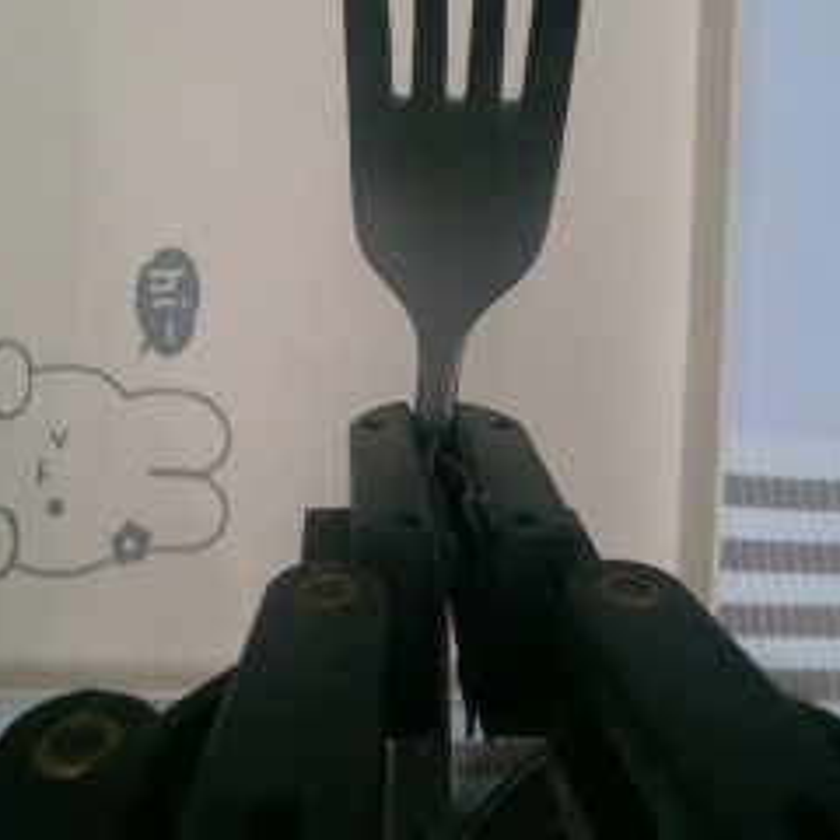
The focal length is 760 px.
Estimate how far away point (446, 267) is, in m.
0.102
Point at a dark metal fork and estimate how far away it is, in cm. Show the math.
Pixel: (456, 183)
Edge pixels: (355, 213), (551, 213)
Span in the image = 551 − 355 = 196 px
Actual span ≈ 2.6 cm
Distance from the camera = focal length × actual span ÷ span in the image = 760 × 2.6 ÷ 196 = 10.1 cm
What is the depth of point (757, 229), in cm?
27.4
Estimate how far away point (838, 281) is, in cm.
28.0
